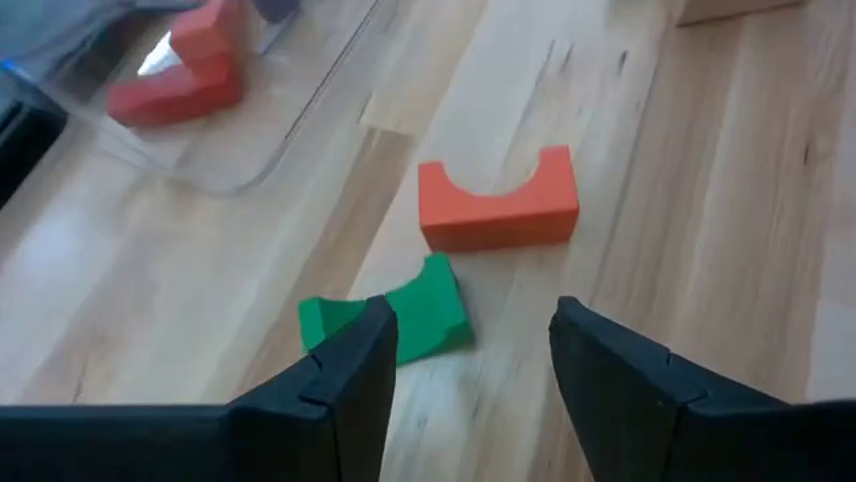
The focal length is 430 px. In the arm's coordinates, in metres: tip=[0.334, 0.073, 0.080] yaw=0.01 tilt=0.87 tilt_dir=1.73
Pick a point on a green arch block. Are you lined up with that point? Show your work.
Green arch block: pixel (435, 330)
Where the gripper would land, going straight down: (490, 379)
Gap right in the picture ~ -0.019 m
Gap up in the picture ~ 0.016 m
Picture right, in the arm's axes = (cos(yaw), sin(yaw)) = (cos(0.01), sin(0.01)) = (1.000, 0.010)
Picture up, in the arm's axes = (-sin(yaw), cos(yaw)) = (-0.010, 1.000)
Move = gap right * picture right + gap up * picture up = -0.019 * (1.000, 0.010) + 0.016 * (-0.010, 1.000) = (-0.019, 0.016) m
Goal = tip + move = (0.334, 0.073) + (-0.019, 0.016) = (0.315, 0.089) m
Distance to move = sqrt((-0.019)**2 + 0.016**2) = 0.025 m
Lined up (within 0.02 m)? 0.025 >= 0.02, so no
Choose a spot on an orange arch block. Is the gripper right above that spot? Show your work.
Orange arch block: pixel (524, 218)
Where the gripper would land, going straight down: (490, 379)
Gap right in the picture ~ 0.019 m
Gap up in the picture ~ 0.052 m
Picture right, in the arm's axes = (cos(yaw), sin(yaw)) = (cos(0.01), sin(0.01)) = (1.000, 0.010)
Picture up, in the arm's axes = (-sin(yaw), cos(yaw)) = (-0.010, 1.000)
Move = gap right * picture right + gap up * picture up = 0.019 * (1.000, 0.010) + 0.052 * (-0.010, 1.000) = (0.018, 0.052) m
Goal = tip + move = (0.334, 0.073) + (0.018, 0.052) = (0.352, 0.125) m
Distance to move = sqrt(0.018**2 + 0.052**2) = 0.055 m
Lined up (within 0.02 m)? 0.055 >= 0.02, so no
